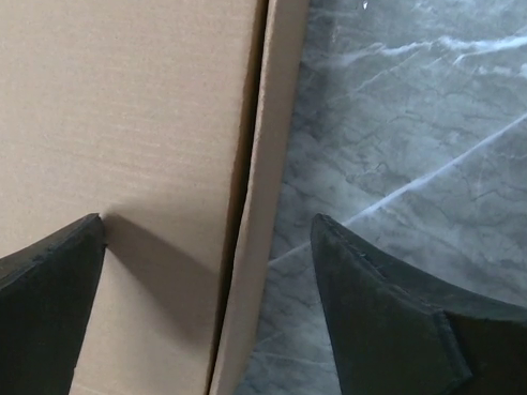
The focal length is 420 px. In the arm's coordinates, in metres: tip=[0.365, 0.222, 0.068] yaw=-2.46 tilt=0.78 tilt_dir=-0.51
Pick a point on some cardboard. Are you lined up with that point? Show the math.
Cardboard: pixel (71, 67)
Spot straight below the gripper: (205, 224)
Offset right in the picture ≈ -0.046 m
Offset up in the picture ≈ 0.055 m
Picture right, in the arm's axes = (cos(yaw), sin(yaw)) = (cos(-2.46), sin(-2.46)) = (-0.777, -0.630)
Picture up, in the arm's axes = (-sin(yaw), cos(yaw)) = (0.630, -0.777)
Move = offset right × picture right + offset up × picture up = -0.046 × (-0.777, -0.630) + 0.055 × (0.630, -0.777) = (0.070, -0.014) m
Goal = tip + move = (0.365, 0.222) + (0.070, -0.014) = (0.435, 0.208) m
Distance to move = √(0.070² + (-0.014)²) = 0.071 m
Lined up (within 0.02 m)? 0.071 ≥ 0.02, so no
